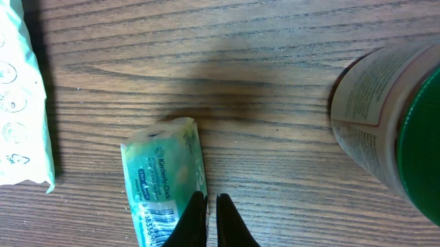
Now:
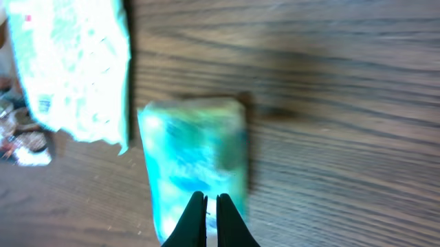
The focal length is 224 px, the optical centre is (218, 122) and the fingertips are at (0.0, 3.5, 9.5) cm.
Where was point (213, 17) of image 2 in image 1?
[124, 52]
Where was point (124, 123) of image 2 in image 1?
[48, 160]
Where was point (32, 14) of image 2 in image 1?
out of view
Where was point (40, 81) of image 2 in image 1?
out of view
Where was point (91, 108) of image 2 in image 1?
[5, 150]
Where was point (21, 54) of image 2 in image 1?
out of view
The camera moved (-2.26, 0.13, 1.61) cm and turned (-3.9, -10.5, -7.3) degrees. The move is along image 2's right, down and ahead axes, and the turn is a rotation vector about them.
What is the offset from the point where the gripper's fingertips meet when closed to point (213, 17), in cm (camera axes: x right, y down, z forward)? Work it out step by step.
In image 1: (124, 52)
Lens distortion: small
Without the rotation = (124, 52) rotated by (3.9, 10.5, 7.3) degrees = (178, 31)
Shift in x = 178 - 213 = -35 px
Pixels from centre = 178 - 218 = -40 px
Depth = (focal length * move right - pixels from centre * move ahead) / shift = (224 * (-2.26) - (-40) * 1.61) / (-35) = (-506.24 - (-64.4)) / (-35) = -441.84 / (-35) = 12.6 cm
Right of the camera = (x - centre x) * depth / focal length = (213 - 218) * 12.6 / 224 = -0.3 cm
Down from the camera = (y - centre y) * depth / focal length = (17 - 122) * 12.6 / 224 = -5.9 cm
Offset = (right, down, depth) - fingertips = (-0.3, -5.9, 12.6) - (0.0, 3.5, 9.5) = (-0.3, -9.4, 3.1) cm
Would the fingertips close on that exact spot? no
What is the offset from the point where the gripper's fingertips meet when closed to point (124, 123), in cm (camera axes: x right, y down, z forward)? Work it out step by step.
In image 1: (48, 160)
Lens distortion: small, but the point shifts too little to triangulate reliably
Estimated depth ≈ 14.8 cm
Right of the camera = (x - centre x) * depth / focal length = (124 - 218) * 14.8 / 224 = -6.2 cm
Down from the camera = (y - centre y) * depth / focal length = (123 - 122) * 14.8 / 224 = 0.1 cm
Offset = (right, down, depth) - fingertips = (-6.2, 0.1, 14.8) - (0.0, 3.5, 9.5) = (-6.2, -3.4, 5.3) cm
Would the fingertips close on that exact spot? no
